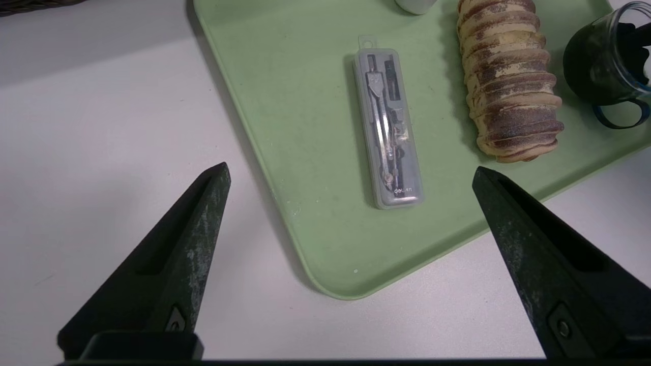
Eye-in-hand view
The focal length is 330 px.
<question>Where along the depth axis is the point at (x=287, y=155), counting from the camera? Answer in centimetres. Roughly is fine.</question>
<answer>24</answer>
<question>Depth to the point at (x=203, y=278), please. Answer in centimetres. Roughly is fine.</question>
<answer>9</answer>
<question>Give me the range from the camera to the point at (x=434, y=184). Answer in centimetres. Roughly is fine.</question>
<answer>26</answer>
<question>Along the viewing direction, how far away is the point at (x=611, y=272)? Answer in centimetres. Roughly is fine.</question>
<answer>7</answer>
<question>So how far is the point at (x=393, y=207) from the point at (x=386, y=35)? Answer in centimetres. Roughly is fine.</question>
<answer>15</answer>
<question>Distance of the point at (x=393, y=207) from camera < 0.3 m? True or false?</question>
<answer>true</answer>
